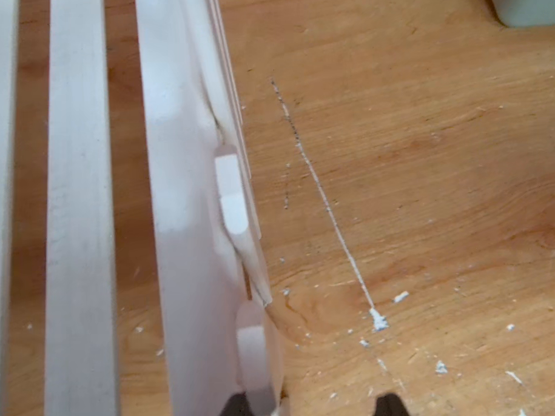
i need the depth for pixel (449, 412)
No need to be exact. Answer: 23 centimetres
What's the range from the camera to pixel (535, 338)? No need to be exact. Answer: 24 centimetres
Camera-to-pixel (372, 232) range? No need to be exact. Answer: 26 centimetres
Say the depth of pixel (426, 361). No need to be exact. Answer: 24 centimetres
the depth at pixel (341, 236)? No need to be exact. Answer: 26 centimetres
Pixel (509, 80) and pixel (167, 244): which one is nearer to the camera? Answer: Pixel (167, 244)
